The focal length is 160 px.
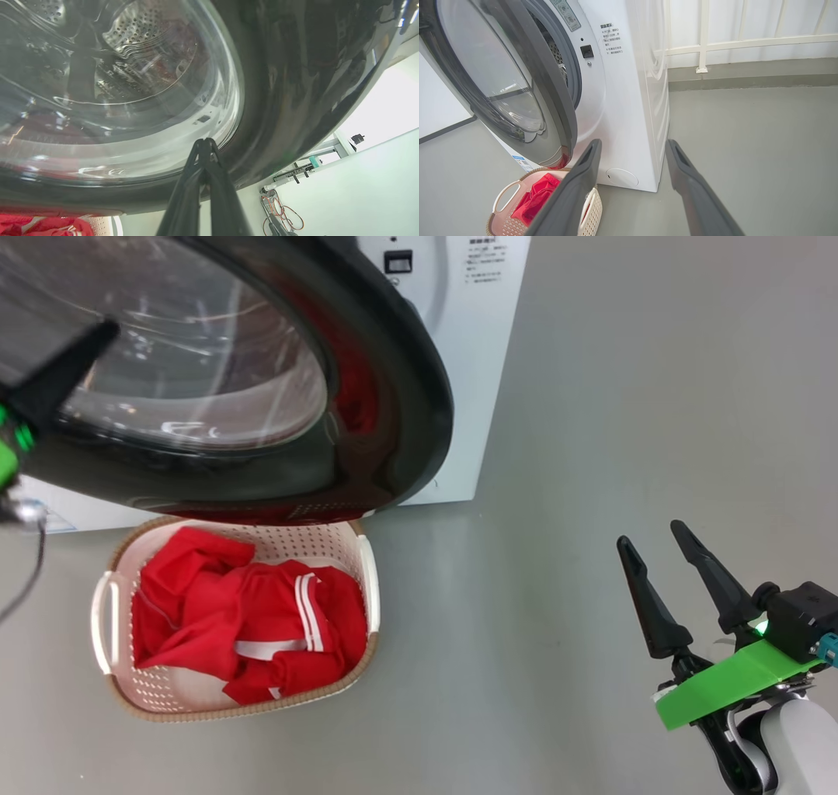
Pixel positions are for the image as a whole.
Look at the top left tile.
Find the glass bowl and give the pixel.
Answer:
(114,98)

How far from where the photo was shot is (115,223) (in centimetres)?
36.5
